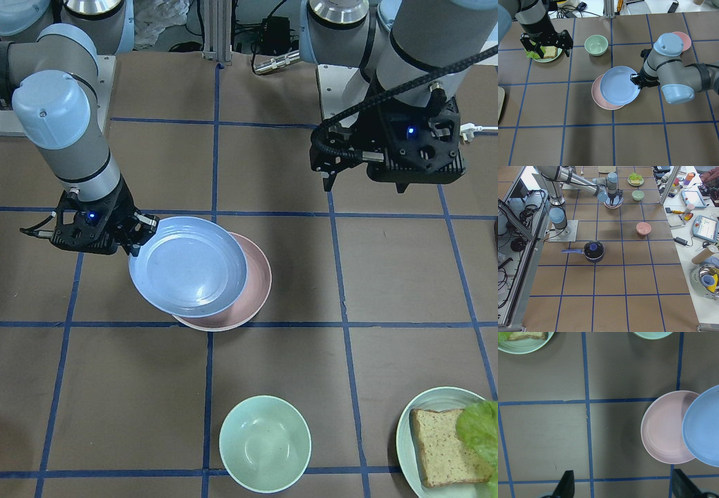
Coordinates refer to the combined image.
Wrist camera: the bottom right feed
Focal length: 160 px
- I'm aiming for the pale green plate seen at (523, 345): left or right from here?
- I'd say left.
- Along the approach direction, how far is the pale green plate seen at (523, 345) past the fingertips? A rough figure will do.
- The pale green plate seen at (523, 345): 25 cm.
